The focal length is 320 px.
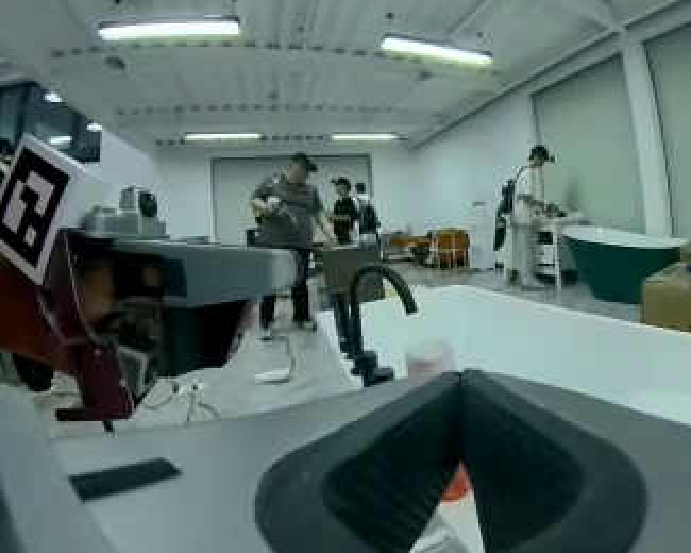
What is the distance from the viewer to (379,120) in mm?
5384

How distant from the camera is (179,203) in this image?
660.8 cm

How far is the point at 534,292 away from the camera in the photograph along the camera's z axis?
3.277 m

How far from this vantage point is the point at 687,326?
3.490 feet

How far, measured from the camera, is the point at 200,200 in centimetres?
662.0

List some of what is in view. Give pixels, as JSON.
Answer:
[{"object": "red-orange bottle", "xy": [458, 486]}]

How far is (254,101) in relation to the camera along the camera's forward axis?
497.5 cm

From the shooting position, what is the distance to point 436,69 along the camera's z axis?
3563mm

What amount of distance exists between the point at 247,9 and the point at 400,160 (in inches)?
151.73

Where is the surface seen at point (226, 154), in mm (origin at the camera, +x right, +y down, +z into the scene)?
(-2502, -2336, 6417)

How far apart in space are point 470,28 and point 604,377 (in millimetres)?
3689

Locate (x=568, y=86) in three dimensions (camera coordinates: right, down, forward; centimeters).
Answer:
(279.2, -248.4, 300.1)

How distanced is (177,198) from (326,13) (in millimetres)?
5109

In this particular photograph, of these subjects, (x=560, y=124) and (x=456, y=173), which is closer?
(x=560, y=124)

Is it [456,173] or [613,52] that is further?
[456,173]

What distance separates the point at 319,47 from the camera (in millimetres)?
3363

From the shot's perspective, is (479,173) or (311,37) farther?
(479,173)

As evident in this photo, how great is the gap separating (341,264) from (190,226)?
200.72 inches
